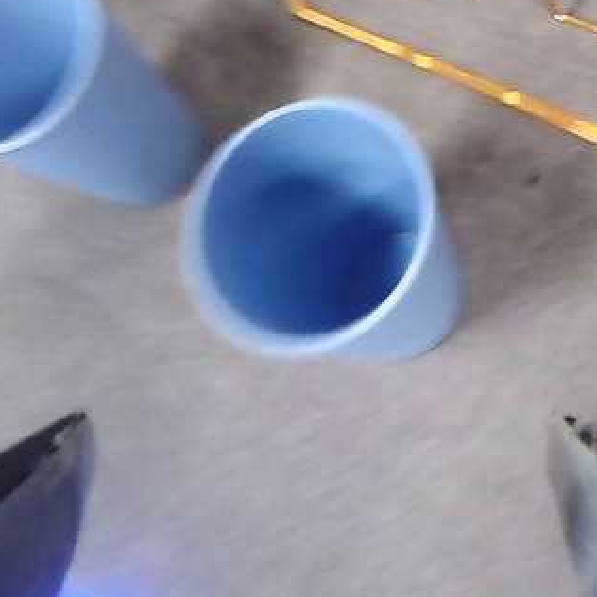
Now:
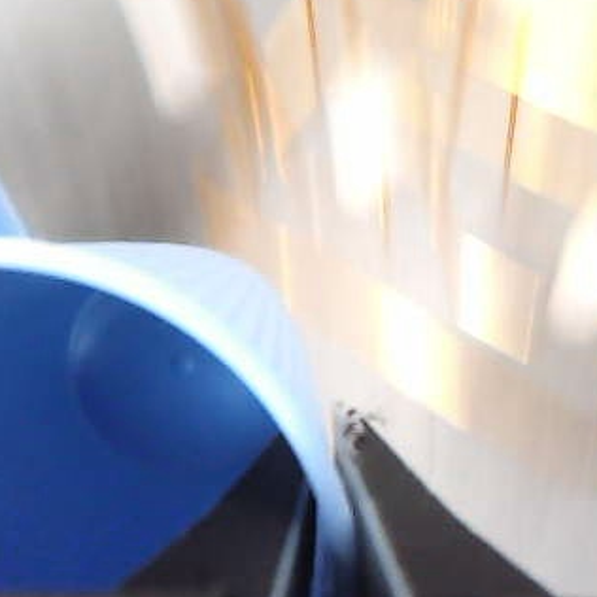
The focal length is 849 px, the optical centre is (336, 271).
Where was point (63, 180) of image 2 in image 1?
[152, 0]
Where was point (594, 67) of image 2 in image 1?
out of view
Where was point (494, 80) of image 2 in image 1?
out of view
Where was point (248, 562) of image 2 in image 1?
on the gripper
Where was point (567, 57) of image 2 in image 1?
out of view
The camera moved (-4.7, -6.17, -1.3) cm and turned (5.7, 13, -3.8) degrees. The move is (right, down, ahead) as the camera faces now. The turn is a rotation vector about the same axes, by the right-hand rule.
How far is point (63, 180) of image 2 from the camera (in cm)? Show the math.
In image 1: (152, 0)
Lens distortion: small
Without the rotation = (152, 0) rotated by (-5.7, -13, 3.8) degrees = (-38, 55)
Disparity in y = 55 - 180 = -125 px
Pixels from centre = 55 - 271 = -216 px
Depth = (focal length * move down - pixels from centre * move ahead) / disparity = (849 * (-6.17) - (-216) * (-1.3)) / (-125) = (-5238.33 - 280.8) / (-125) = -5519.13 / (-125) = 44.2 cm
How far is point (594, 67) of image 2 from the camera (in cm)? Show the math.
In image 1: out of view, so can't triangulate
Estimated depth: about 42.7 cm
